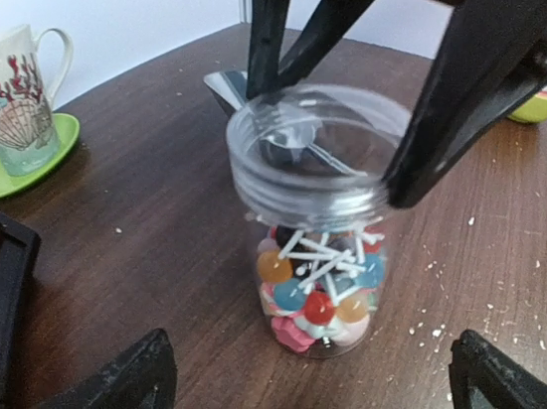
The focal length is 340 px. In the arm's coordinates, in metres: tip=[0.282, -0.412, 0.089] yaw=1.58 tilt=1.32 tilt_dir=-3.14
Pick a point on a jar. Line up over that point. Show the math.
Jar: pixel (304, 219)
Going straight down, the gripper lands at: (308, 408)
Gap right in the picture: about -0.004 m
Gap up in the picture: about 0.029 m
Picture right, in the arm's axes = (cos(yaw), sin(yaw)) = (cos(1.58), sin(1.58)) = (-0.009, 1.000)
Picture up, in the arm's axes = (-sin(yaw), cos(yaw)) = (-1.000, -0.009)
Move = gap right * picture right + gap up * picture up = -0.004 * (-0.009, 1.000) + 0.029 * (-1.000, -0.009) = (-0.029, -0.004) m
New position = tip + move = (0.282, -0.412) + (-0.029, -0.004) = (0.253, -0.416) m
Length of the move = sqrt((-0.029)^2 + (-0.004)^2) = 0.029 m
Lined up to begin with (within 0.02 m)? 0.029 >= 0.02, so no
